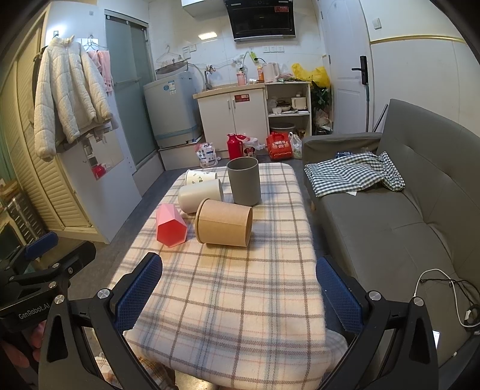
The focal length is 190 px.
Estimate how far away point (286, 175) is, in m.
0.540
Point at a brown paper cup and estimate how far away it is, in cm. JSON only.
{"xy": [223, 222], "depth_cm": 31.1}
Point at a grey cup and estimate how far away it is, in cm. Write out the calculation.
Pixel: (243, 185)
Edge pixels: (230, 183), (260, 180)
Size in the image = sqrt((260 - 230)^2 + (183 - 180)^2) = 30 px
Real size ≈ 6.8 cm
Depth = focal length * real size / size in the image = 190 * 6.8 / 30 = 43.1 cm
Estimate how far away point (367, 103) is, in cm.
90.4
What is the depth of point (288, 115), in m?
1.803
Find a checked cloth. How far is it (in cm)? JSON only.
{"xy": [354, 175], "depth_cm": 78.6}
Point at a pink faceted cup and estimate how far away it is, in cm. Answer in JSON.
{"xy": [171, 225], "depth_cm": 34.7}
